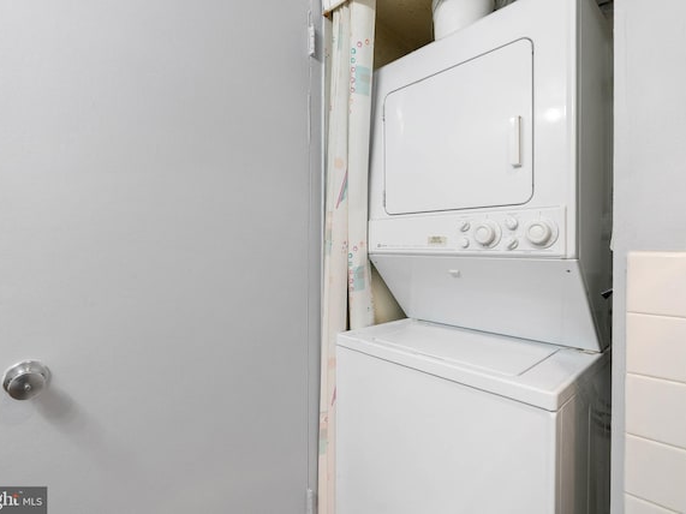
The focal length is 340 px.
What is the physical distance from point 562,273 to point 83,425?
156 centimetres

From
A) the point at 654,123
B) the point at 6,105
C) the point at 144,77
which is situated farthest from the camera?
the point at 144,77

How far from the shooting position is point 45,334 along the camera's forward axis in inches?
38.9

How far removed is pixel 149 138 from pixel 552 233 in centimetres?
133

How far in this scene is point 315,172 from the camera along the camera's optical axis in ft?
5.19

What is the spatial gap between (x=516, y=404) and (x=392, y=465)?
1.88 ft

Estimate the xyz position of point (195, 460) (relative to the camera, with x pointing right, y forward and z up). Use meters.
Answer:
(-0.54, 1.26, -0.75)

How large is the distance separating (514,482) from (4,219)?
1.56 metres

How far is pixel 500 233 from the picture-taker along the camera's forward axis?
3.77 feet

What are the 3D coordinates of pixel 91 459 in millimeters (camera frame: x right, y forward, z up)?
(-774, 1059, -625)

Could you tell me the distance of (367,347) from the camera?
135 cm

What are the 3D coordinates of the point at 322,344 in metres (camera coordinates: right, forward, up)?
(-0.09, 1.57, -0.40)

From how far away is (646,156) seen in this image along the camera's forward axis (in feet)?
2.30

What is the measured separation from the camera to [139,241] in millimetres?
1135

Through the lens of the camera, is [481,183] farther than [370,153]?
No

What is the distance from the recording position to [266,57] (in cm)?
141

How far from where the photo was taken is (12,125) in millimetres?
937

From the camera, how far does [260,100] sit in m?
1.40

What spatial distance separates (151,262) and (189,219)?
0.19 meters

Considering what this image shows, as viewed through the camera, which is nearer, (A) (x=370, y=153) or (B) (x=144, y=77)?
(B) (x=144, y=77)

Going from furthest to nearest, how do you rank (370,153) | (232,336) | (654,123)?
1. (370,153)
2. (232,336)
3. (654,123)

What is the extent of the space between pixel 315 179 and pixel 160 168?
2.13ft

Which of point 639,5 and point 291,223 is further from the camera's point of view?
point 291,223
